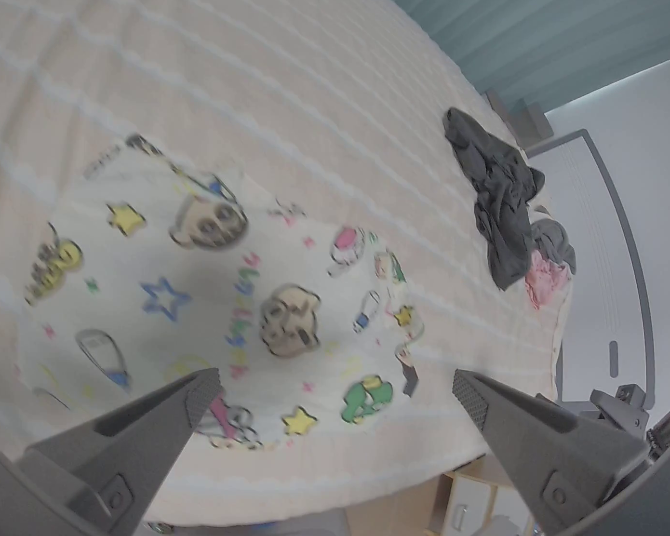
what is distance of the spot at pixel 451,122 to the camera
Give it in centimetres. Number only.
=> 51.2
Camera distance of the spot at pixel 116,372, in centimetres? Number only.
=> 11.7
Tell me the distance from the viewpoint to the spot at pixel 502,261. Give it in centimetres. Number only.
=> 47.7
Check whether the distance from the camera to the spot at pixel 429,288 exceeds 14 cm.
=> yes
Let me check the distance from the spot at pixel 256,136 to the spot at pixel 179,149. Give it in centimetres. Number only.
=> 7.9
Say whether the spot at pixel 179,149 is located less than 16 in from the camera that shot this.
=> yes
